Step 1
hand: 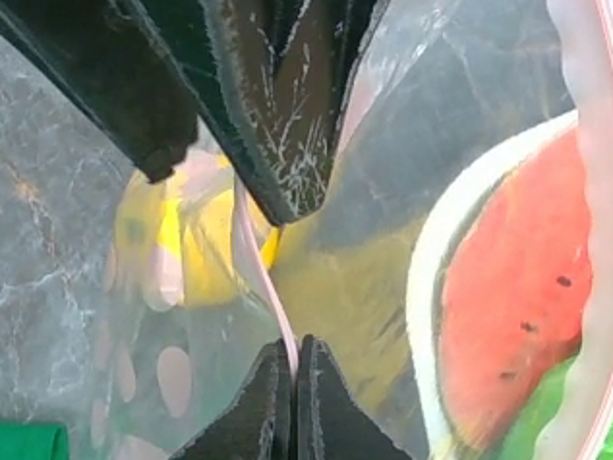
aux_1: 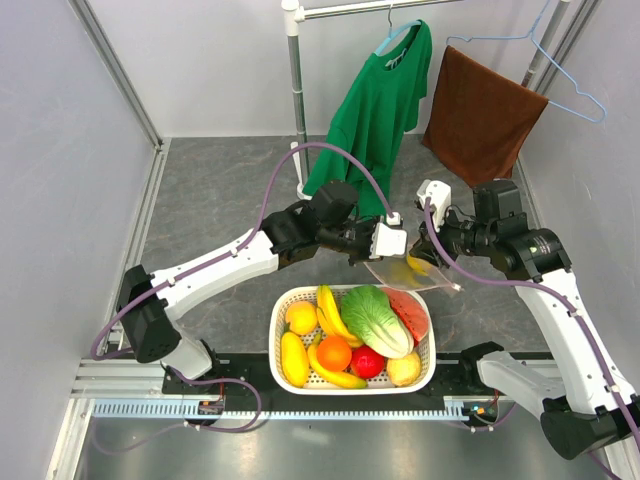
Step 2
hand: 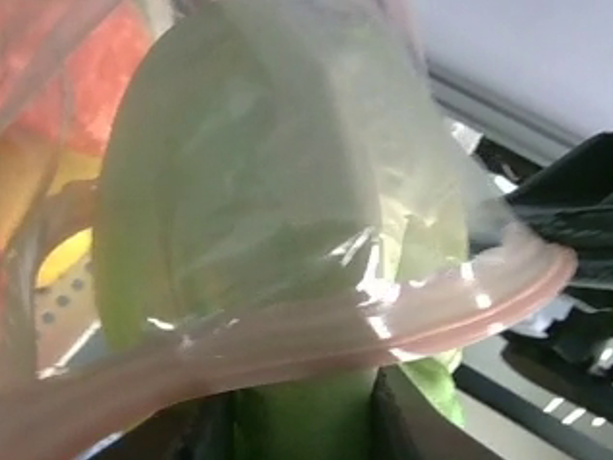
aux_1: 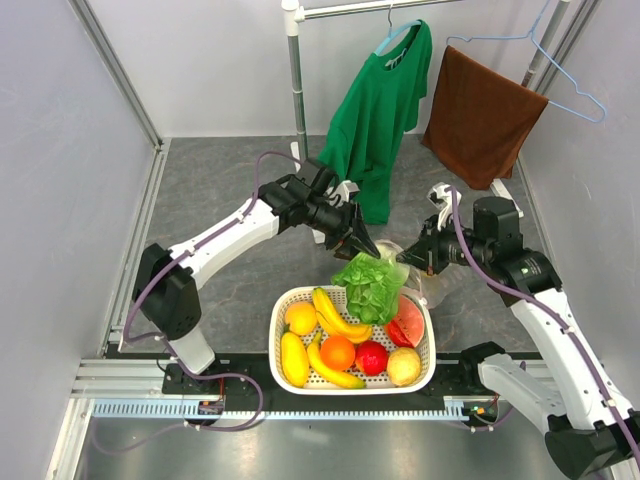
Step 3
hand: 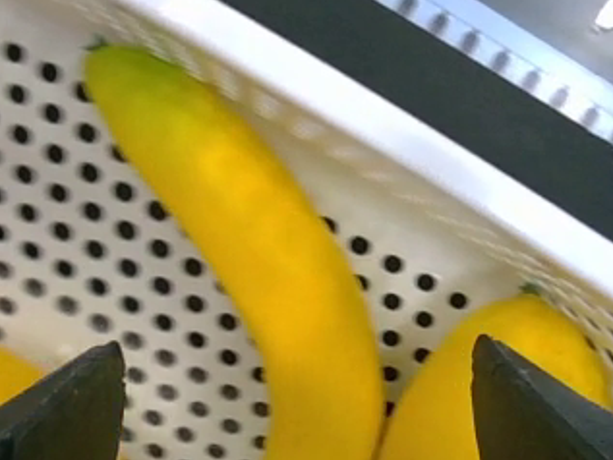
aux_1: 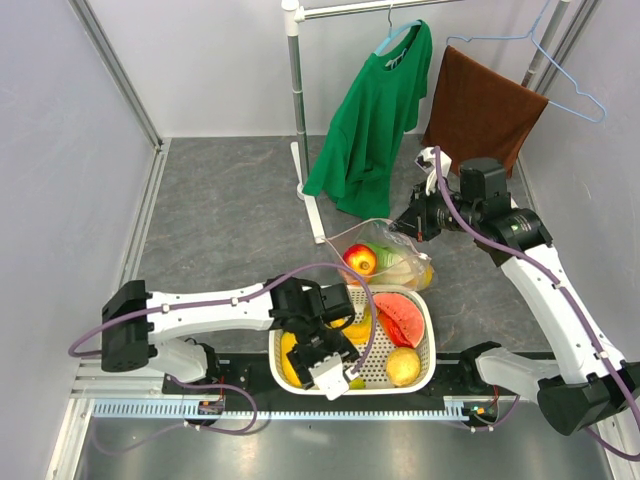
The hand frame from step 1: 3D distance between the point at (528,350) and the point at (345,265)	15 cm
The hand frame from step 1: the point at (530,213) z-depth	28 cm
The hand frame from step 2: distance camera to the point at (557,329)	50 cm
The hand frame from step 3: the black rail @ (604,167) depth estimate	23 cm
